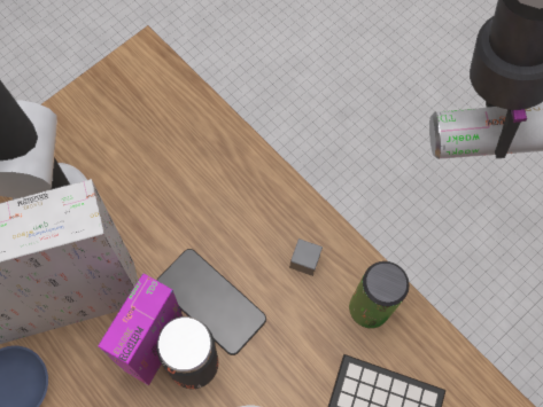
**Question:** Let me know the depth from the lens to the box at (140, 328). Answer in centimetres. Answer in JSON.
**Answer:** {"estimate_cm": 79.0}

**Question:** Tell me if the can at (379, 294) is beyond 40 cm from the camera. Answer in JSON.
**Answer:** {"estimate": true}

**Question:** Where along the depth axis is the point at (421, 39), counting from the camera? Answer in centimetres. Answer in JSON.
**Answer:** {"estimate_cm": 202.2}

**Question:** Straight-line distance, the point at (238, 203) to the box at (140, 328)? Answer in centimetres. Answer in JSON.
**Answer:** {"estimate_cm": 29.3}

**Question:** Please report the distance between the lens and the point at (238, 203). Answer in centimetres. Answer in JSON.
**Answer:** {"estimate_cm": 103.4}

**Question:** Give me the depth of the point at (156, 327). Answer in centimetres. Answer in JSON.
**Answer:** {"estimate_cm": 82.2}

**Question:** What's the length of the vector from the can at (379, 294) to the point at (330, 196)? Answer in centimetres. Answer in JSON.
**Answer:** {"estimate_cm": 100.5}

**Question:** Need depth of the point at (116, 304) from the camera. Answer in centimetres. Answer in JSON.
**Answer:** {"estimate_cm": 94.3}

